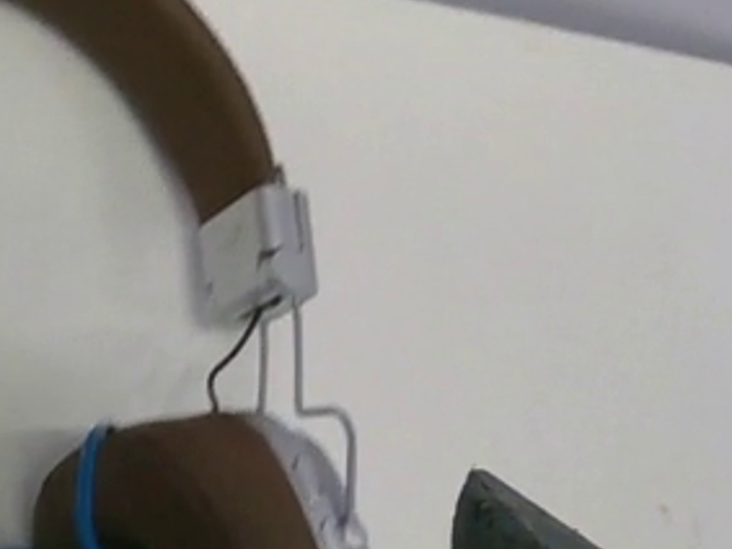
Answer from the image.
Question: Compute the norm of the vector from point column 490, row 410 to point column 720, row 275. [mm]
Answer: 130 millimeters

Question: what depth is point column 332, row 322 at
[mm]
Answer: 312 millimeters

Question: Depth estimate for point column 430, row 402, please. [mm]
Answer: 328 millimeters

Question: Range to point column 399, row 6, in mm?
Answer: 353 millimeters

